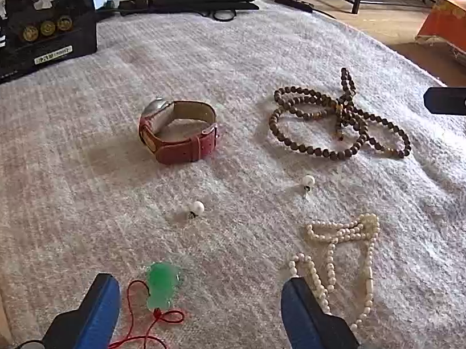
To reach the red-strapped watch from the image centre, should the gripper move towards or away from the image's right edge? Return JSON. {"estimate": "away from"}
Moving the red-strapped watch which way, right or left, would make it more off-centre in the picture? Return JSON. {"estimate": "left"}
